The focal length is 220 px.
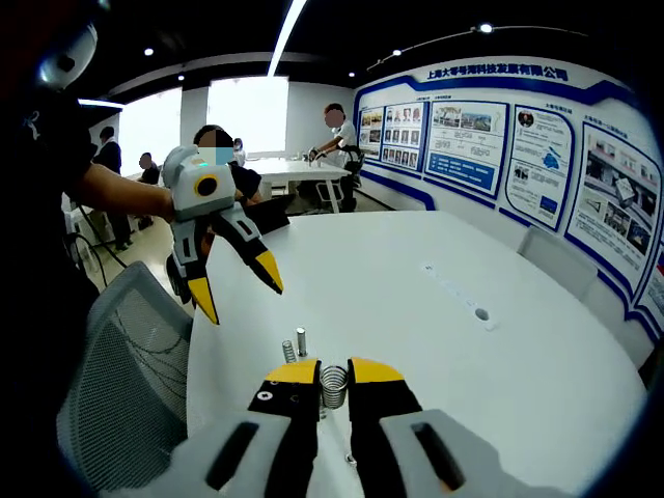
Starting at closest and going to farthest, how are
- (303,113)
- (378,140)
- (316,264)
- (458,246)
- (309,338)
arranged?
(309,338), (316,264), (458,246), (378,140), (303,113)

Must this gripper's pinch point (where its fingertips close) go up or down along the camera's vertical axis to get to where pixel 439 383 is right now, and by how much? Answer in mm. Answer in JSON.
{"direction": "down", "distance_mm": 137}

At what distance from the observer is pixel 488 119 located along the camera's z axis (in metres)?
1.515

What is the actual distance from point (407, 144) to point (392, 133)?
43.8 centimetres

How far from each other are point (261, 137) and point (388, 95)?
2.582 m

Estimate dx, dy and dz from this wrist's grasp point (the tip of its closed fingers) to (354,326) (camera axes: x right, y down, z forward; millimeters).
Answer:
(30, 65, 261)

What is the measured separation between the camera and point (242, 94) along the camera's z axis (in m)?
3.203

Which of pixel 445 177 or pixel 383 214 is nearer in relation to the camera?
pixel 383 214

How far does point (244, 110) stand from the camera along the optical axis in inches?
133.82

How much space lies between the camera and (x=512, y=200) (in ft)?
5.080

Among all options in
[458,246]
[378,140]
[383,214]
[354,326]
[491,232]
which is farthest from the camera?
[378,140]

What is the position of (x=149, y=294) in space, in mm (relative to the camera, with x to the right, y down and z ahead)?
(-322, 64, 275)

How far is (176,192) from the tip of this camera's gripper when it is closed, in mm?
221

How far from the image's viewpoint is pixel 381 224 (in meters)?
0.854

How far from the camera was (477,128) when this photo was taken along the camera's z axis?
167.7 cm

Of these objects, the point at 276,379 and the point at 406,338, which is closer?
the point at 276,379

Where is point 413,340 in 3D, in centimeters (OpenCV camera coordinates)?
(13.9, 15.0, 35.6)

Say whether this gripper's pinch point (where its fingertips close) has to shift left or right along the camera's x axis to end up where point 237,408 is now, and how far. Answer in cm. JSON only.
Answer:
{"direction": "left", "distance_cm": 13.8}

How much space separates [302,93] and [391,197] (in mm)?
2882

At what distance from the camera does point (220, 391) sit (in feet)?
0.788

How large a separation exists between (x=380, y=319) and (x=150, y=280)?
0.433 m

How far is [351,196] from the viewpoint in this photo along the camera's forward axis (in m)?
2.726

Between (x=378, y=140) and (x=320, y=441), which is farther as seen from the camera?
(x=378, y=140)

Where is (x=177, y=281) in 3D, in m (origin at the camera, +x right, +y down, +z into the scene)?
(-0.754, 0.118, 0.847)

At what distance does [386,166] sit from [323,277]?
347.5 centimetres

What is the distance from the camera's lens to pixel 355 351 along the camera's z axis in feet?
1.099

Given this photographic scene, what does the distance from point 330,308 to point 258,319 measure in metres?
0.140
